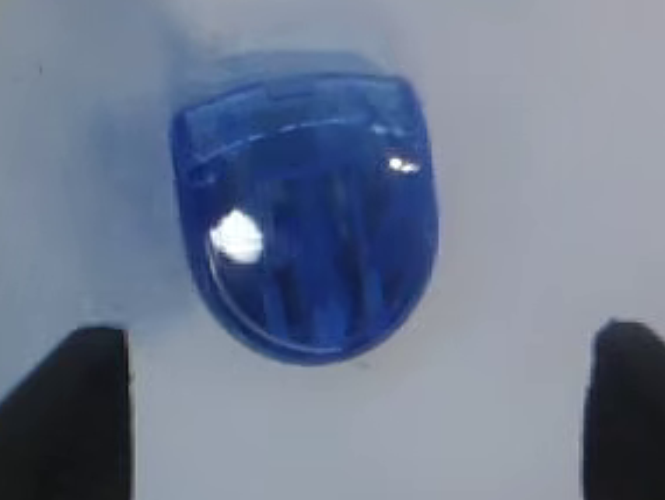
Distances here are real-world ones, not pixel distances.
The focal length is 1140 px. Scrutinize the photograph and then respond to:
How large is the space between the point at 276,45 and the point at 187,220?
29mm

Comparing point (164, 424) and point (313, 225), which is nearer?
point (313, 225)

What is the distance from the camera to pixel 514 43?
6.77 inches

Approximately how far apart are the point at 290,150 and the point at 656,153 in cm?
6.2

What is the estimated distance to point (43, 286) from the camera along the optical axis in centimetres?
17.7

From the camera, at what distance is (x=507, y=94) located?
175 millimetres

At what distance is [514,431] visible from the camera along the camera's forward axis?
0.648 ft

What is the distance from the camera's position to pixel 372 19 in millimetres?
168

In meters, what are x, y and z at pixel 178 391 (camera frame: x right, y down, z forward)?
(-0.024, 0.022, 0.186)

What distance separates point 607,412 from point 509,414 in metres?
0.086

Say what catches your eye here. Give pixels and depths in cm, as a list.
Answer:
- pencil sharpener [304, 202]: 16.1 cm

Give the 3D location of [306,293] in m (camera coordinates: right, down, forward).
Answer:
(-0.004, 0.006, 0.164)

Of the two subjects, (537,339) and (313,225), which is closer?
(313,225)

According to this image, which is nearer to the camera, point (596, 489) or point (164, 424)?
point (596, 489)

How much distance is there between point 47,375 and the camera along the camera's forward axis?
0.107 meters

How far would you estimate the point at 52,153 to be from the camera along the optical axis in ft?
0.555

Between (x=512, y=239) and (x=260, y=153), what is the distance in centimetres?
4.8

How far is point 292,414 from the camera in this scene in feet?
0.626
